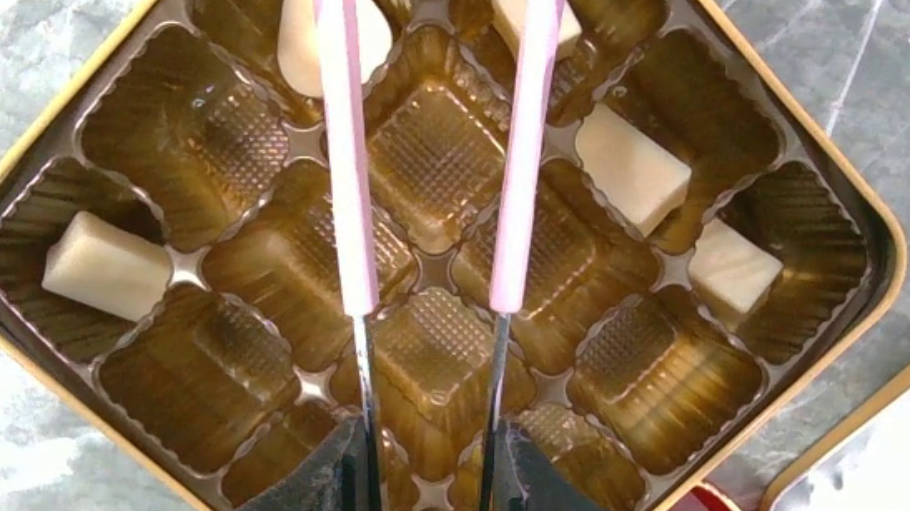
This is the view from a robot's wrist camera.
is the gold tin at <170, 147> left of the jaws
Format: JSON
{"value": true}
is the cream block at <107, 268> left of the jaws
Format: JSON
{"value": true}
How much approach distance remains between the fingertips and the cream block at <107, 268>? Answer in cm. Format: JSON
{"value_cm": 6.2}
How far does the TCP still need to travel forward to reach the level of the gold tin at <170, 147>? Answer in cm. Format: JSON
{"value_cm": 9.2}
